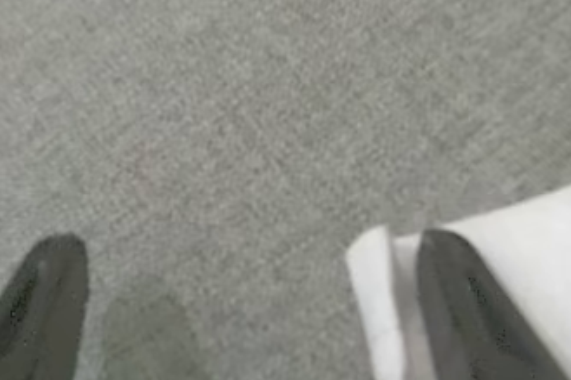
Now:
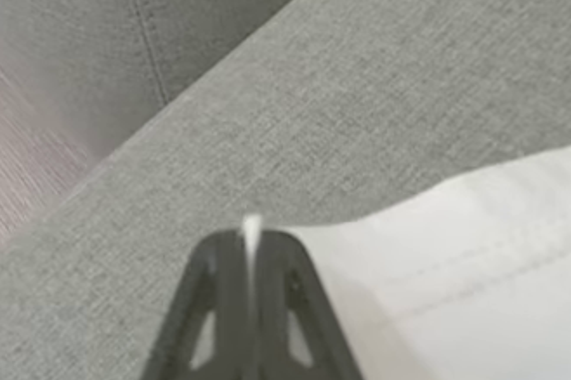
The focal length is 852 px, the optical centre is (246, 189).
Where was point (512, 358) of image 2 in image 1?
out of view
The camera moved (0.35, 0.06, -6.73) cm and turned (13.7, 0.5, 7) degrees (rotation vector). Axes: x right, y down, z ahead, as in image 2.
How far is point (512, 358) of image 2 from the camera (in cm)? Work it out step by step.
Match in image 1: out of view, so can't triangulate
Depth by eye: about 15.1 cm
